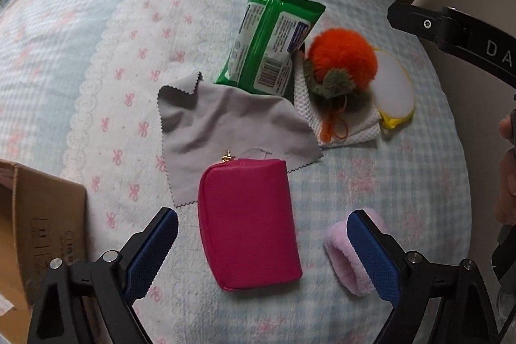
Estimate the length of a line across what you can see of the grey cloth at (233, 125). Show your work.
Actual size ≈ 14.1 cm
Edge pixels: (161, 148), (293, 106)
Apparent size = sqrt((293 - 161)^2 + (148 - 106)^2) = 139 px
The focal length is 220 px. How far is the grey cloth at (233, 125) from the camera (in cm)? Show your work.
Distance = focal length * actual size / apparent size = 220 * 14.1 / 139 = 22.3 cm
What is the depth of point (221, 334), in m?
0.15
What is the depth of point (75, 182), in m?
0.17
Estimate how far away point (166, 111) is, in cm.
20.7
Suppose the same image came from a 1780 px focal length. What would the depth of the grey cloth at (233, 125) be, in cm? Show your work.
Distance = focal length * actual size / apparent size = 1780 * 14.1 / 139 = 180.6 cm
